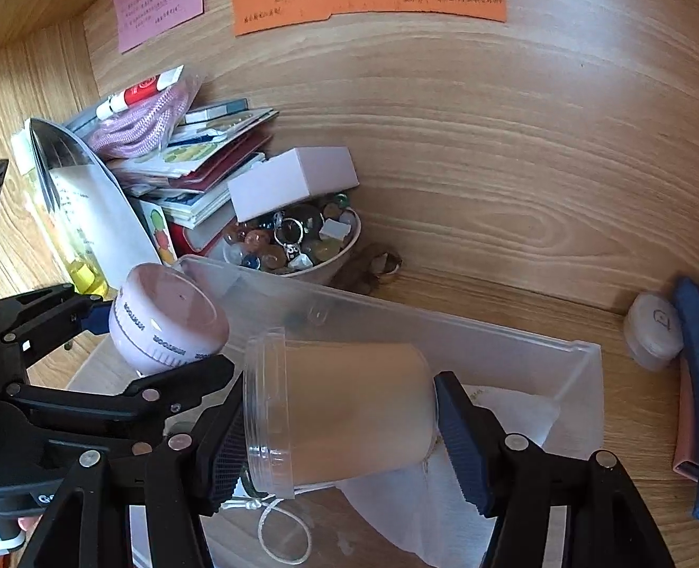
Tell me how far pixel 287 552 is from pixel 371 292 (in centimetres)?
20.5

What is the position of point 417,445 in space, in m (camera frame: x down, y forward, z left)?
(0.060, 0.110, -0.026)

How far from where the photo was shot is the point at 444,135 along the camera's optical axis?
8.34 inches

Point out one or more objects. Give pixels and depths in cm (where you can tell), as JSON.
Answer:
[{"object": "white cloth", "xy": [456, 500]}, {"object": "small round white case", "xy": [655, 324]}, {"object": "white box", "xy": [293, 180], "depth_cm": 20.1}, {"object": "jar", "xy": [345, 413], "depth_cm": 10.1}]

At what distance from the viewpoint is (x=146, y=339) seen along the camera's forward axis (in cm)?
11.8

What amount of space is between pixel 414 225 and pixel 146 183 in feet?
0.708

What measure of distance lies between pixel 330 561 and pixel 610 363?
24.1cm

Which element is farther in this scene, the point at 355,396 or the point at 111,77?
the point at 111,77

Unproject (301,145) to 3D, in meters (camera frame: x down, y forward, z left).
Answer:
(-0.119, 0.261, 0.040)

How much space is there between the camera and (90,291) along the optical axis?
0.935 feet

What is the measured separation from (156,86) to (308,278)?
0.686ft

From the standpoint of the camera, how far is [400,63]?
0.187 m

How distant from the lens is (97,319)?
138 millimetres

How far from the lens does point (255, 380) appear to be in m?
0.098

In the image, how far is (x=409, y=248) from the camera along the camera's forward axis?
284 millimetres

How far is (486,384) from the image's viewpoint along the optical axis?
0.516 ft

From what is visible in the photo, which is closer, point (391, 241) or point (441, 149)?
point (441, 149)

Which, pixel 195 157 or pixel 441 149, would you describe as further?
pixel 441 149
